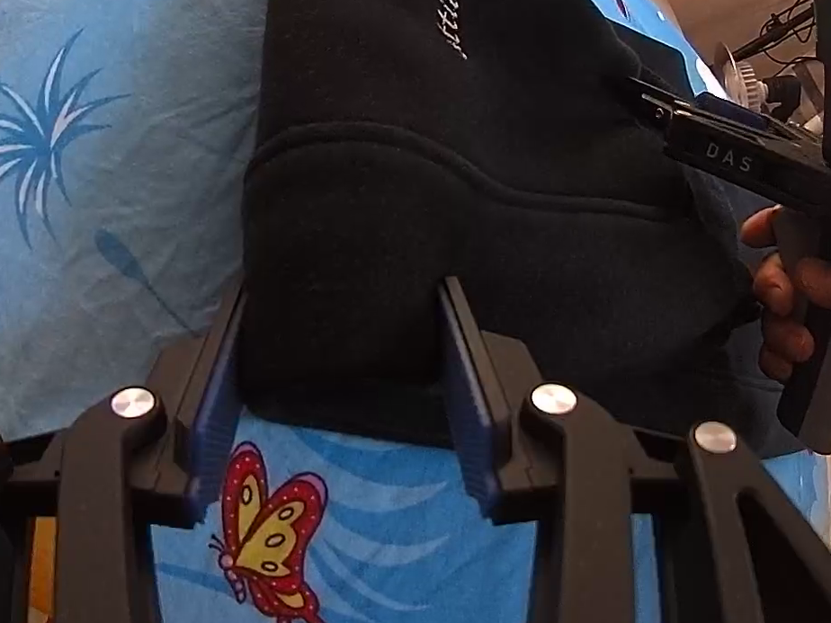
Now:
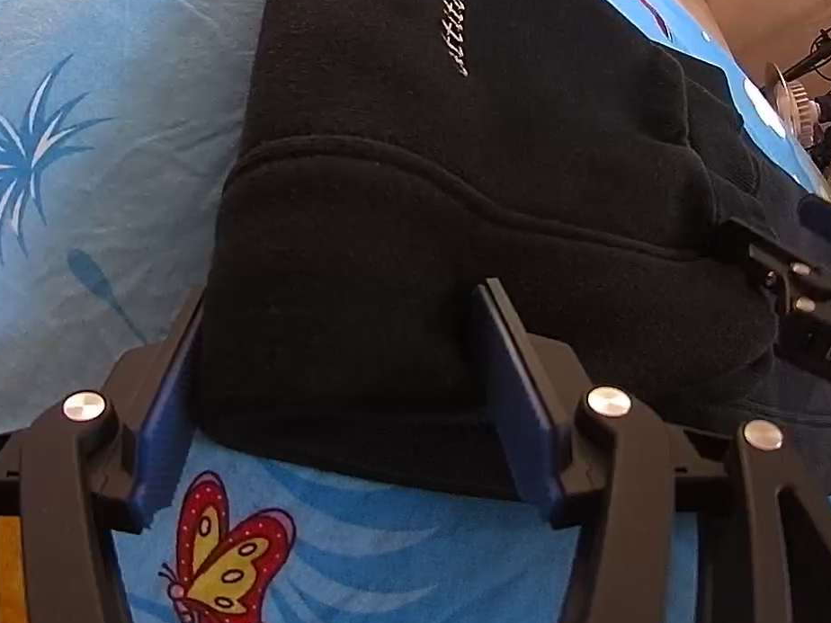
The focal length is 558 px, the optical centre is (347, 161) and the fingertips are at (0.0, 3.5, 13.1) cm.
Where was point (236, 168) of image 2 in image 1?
[260, 150]
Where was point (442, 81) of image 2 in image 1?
[444, 67]
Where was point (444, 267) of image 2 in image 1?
[459, 244]
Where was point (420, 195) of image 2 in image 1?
[435, 178]
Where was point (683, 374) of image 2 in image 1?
[654, 340]
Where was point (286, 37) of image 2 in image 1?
[300, 22]
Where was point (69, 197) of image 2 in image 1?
[91, 176]
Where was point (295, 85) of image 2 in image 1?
[313, 72]
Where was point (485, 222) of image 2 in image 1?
[490, 201]
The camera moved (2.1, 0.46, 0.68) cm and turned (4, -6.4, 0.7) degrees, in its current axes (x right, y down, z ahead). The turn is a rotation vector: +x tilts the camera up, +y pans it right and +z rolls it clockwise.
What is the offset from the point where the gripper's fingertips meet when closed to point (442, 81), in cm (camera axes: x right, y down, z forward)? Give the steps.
In image 1: (444, 67)
Lens distortion: small
With the camera's turn undone = (444, 67) rotated by (-4, 6.4, -0.7) degrees = (508, 103)
Shift in x = 508 - 442 = 66 px
Pixels from centre = 508 - 347 = 161 px
Depth = (focal length * move right - pixels from centre * move ahead) / shift = (558 * 2.1 - 161 * 0.68) / 66 = (1171.8 - 109.48) / 66 = 1062.32 / 66 = 16.1 cm
Right of the camera = (x - centre x) * depth / focal length = (442 - 347) * 16.1 / 558 = 2.7 cm
Down from the camera = (y - centre y) * depth / focal length = (81 - 161) * 16.1 / 558 = -2.3 cm
From the fingertips = (right, down, depth) - fingertips = (2.7, -2.3, 16.1) - (0.0, 3.5, 13.1) = (2.7, -5.8, 3.0) cm
Between the fingers? no
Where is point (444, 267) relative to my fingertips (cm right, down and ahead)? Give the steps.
In image 1: (459, 244)
Lens distortion: small
With the camera's turn undone = (459, 244) rotated by (-4, 6.4, -0.7) degrees = (529, 286)
Shift in x = 529 - 444 = 85 px
Pixels from centre = 529 - 347 = 182 px
Depth = (focal length * move right - pixels from centre * move ahead) / shift = (558 * 2.1 - 182 * 0.68) / 85 = (1171.8 - 123.76) / 85 = 1048.04 / 85 = 12.3 cm
Right of the camera = (x - centre x) * depth / focal length = (444 - 347) * 12.3 / 558 = 2.1 cm
Down from the camera = (y - centre y) * depth / focal length = (267 - 161) * 12.3 / 558 = 2.3 cm
From the fingertips = (right, down, depth) - fingertips = (2.1, 2.3, 12.3) - (0.0, 3.5, 13.1) = (2.1, -1.2, -0.8) cm
Between the fingers? maybe
